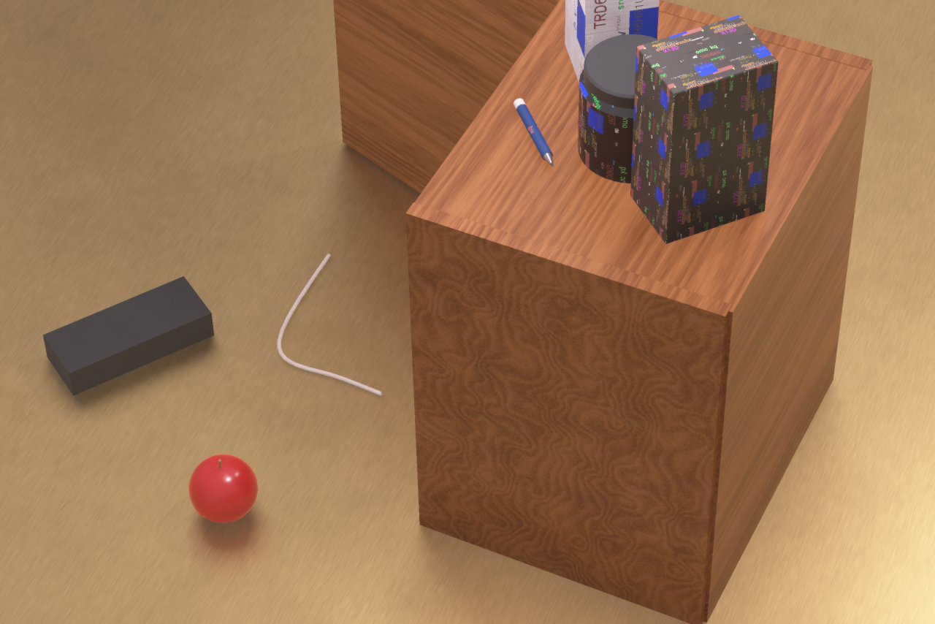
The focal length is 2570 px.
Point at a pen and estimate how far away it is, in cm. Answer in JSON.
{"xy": [533, 131], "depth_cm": 219.3}
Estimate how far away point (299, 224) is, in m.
2.715
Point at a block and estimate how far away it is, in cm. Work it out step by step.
Pixel: (128, 335)
Endpoints: (54, 366), (203, 302)
Span in pixels = √((203 - 54)² + (366 - 302)²) = 162 px
Physical span ≈ 16.2 cm
Distance = focal length × physical span / span in pixels = 2570 × 16.2 / 162 = 257.0 cm
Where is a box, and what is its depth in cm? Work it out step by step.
Pixel: (702, 128)
Endpoints: (700, 232), (708, 24)
Span in pixels = √((708 - 700)² + (232 - 24)²) = 208 px
Physical span ≈ 17.6 cm
Distance = focal length × physical span / span in pixels = 2570 × 17.6 / 208 = 217.5 cm
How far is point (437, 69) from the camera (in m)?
2.589
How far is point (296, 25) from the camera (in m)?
2.946
